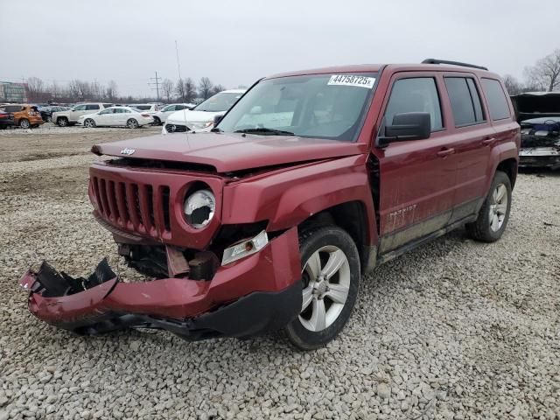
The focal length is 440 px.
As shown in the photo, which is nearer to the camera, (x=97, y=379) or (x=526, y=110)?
(x=97, y=379)

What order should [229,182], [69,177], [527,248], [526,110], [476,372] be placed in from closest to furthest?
[229,182] → [476,372] → [527,248] → [69,177] → [526,110]

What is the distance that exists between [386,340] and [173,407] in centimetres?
148

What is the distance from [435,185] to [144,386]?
273 centimetres

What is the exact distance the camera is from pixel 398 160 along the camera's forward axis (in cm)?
327

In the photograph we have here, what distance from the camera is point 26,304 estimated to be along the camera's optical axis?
3.47 m

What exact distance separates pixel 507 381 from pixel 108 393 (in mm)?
2348

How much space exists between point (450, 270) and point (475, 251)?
76 centimetres

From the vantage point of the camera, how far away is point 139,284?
95.4 inches

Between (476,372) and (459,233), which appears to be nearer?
(476,372)

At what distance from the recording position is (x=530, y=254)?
4766 mm

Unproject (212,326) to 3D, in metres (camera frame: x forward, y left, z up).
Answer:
(2.27, 0.35, -0.60)

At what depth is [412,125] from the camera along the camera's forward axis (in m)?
2.97

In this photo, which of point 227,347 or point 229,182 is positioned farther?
point 227,347

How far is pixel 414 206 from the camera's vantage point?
139 inches

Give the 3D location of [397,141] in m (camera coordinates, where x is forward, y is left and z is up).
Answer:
(3.21, -0.86, 0.50)

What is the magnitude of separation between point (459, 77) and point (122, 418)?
412 centimetres

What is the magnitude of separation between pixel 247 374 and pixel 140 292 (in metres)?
0.85

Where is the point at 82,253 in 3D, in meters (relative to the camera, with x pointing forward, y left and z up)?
(4.62, 2.08, -0.46)

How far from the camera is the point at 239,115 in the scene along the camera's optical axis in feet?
13.0

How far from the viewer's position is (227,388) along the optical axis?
256 cm

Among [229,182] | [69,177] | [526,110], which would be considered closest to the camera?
[229,182]

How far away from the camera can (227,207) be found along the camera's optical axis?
7.29 feet
